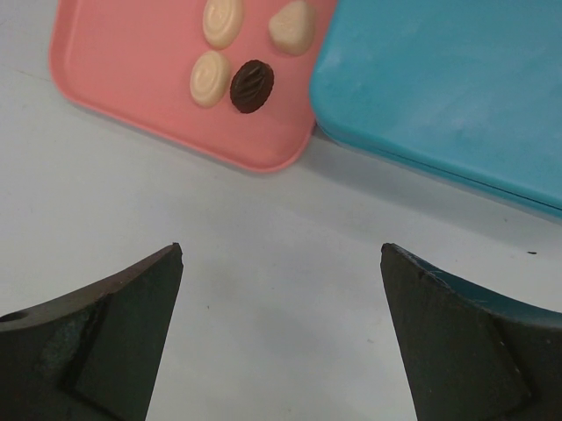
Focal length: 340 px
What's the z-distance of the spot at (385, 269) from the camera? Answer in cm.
Roughly 14.6 cm from the viewpoint.
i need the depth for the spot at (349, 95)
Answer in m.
The spot at (349, 95) sits about 0.162 m away.
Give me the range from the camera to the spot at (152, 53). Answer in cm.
It's 25.7 cm away.
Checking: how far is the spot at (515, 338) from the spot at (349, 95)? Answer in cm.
The distance is about 12.7 cm.
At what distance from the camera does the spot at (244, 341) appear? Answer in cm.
Estimated at 26.4 cm.
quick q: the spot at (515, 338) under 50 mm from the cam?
no
